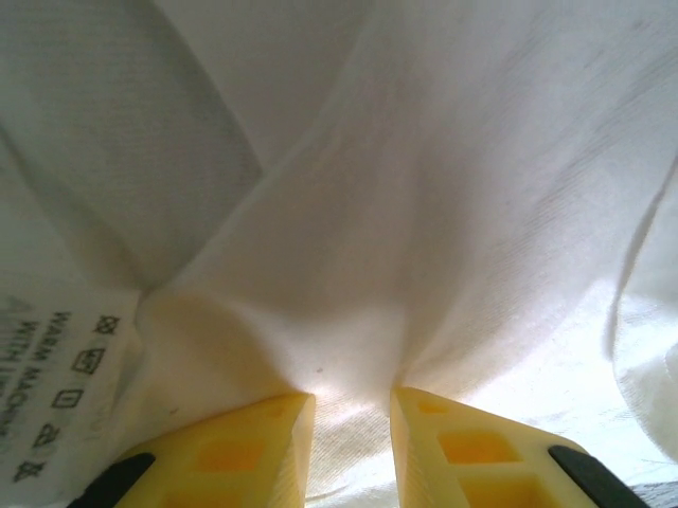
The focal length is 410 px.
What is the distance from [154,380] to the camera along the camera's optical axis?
0.225 feet

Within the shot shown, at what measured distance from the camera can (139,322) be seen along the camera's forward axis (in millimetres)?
64

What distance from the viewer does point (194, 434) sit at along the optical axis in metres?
0.070

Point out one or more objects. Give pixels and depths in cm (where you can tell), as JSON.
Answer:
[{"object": "care label", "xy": [64, 360]}, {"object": "t-shirt", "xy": [350, 212], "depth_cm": 6.2}]

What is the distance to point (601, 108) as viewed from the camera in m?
0.061

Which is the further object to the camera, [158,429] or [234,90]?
[158,429]

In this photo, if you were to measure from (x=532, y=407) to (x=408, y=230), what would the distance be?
0.087 meters

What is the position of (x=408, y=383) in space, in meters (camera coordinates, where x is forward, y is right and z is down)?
(0.097, 0.015, 0.030)

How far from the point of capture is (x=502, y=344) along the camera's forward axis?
0.324 feet

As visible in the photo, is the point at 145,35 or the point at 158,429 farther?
the point at 158,429

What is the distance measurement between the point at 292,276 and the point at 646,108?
0.201 feet

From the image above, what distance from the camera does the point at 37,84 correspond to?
4.3 cm

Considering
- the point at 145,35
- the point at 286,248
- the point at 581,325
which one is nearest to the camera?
the point at 145,35

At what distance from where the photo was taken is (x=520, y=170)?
6.6 centimetres

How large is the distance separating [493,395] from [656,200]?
0.207ft

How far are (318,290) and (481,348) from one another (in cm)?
5.0

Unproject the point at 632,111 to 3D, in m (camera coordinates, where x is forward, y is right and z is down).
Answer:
(0.063, 0.045, -0.022)

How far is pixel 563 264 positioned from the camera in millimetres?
84
